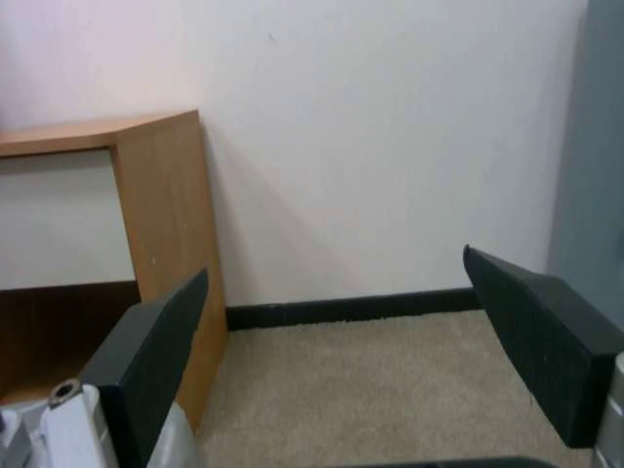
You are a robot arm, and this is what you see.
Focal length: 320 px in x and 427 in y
Need to know how much deeper the point at (486, 227) is than the point at (152, 247). Report lengths in meters. A rough figure will do. Format: JSON
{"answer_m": 0.30}
Need to know how much deeper the point at (415, 299) is than the point at (351, 78). Report lengths in meters. A rough figure will do. Format: JSON
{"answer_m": 0.14}
Need to know how much deeper the point at (308, 247) is than the point at (578, 411). Report lengths in meters. A rough figure will do. Format: JSON
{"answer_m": 0.73}
